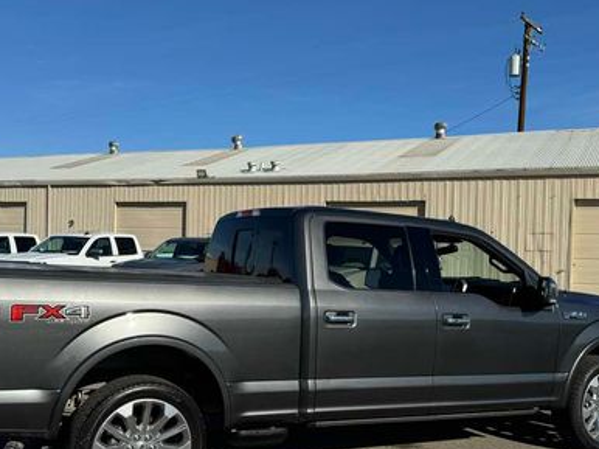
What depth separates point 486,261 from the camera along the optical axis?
20.4ft

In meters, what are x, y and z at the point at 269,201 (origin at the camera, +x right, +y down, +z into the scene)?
(-0.84, -0.64, 21.50)

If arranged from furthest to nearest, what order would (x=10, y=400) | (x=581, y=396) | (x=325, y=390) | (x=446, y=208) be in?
(x=446, y=208), (x=581, y=396), (x=325, y=390), (x=10, y=400)

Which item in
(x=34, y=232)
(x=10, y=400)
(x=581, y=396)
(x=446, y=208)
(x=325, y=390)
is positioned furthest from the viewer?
(x=34, y=232)

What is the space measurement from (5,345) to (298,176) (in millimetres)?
17178

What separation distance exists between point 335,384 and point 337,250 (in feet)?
2.98

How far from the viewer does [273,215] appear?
5.62m

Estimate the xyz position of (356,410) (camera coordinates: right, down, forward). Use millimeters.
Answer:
(379, 1249, 5148)

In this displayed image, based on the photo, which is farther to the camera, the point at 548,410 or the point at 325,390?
the point at 548,410

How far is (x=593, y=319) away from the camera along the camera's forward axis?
20.8 feet

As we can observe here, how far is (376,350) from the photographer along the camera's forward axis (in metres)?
5.20

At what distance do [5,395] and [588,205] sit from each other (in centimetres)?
1618

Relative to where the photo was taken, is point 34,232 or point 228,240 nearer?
point 228,240

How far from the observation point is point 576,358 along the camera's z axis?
6.20 meters

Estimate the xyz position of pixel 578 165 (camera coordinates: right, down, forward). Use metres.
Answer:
(6.70, -1.41, 18.95)

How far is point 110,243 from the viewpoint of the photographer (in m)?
18.8

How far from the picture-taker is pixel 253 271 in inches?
223

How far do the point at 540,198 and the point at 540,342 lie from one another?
13022mm

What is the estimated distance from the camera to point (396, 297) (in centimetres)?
537

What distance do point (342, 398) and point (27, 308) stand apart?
83.1 inches

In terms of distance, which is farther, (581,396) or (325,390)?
(581,396)

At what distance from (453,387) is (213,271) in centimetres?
213

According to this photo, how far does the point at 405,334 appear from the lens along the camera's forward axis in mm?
5327
